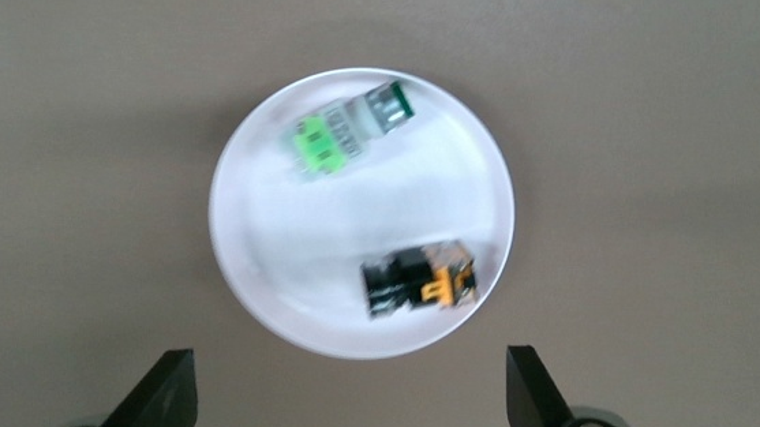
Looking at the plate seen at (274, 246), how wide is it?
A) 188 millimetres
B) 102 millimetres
A) 188 millimetres

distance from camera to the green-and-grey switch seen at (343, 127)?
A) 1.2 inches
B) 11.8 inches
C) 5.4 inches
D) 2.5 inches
B) 11.8 inches

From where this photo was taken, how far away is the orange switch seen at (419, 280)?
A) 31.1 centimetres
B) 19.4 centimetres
A) 31.1 centimetres

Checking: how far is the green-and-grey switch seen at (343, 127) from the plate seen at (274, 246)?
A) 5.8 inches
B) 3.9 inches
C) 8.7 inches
B) 3.9 inches

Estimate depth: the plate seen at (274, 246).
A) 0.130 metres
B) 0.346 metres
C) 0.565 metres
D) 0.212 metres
B) 0.346 metres

